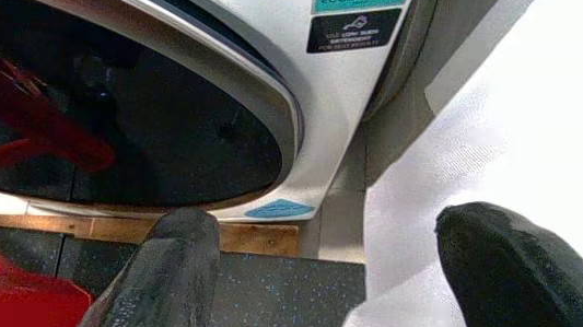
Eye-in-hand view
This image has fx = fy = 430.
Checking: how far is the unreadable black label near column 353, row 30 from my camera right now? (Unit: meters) 0.230 m
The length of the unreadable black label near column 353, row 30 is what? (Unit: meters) 0.046 m
